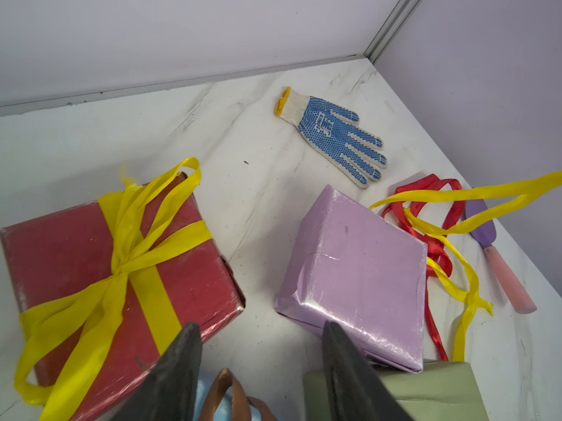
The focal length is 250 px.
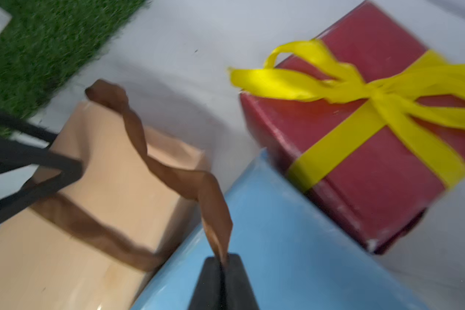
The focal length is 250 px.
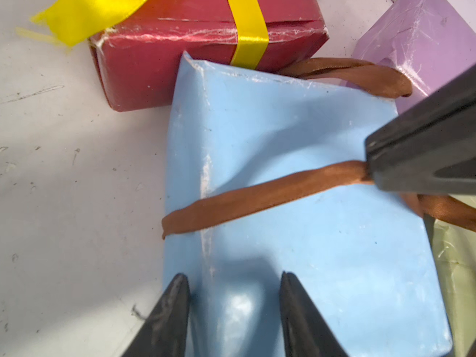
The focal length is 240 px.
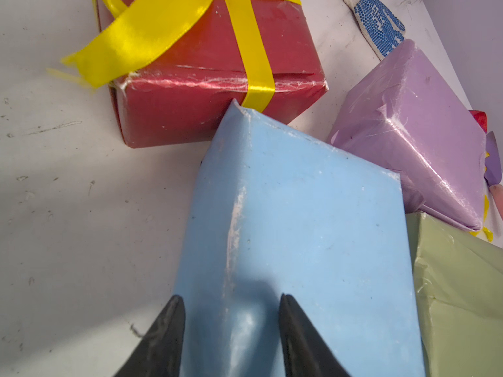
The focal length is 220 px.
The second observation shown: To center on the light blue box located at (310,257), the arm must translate right.
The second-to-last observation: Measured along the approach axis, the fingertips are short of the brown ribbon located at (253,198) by 1.3 centimetres.
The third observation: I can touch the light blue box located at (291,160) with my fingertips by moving 2.5 centimetres right, 3.3 centimetres up and 3.6 centimetres forward.
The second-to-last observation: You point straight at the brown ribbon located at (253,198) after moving 0.6 centimetres right and 3.0 centimetres up.
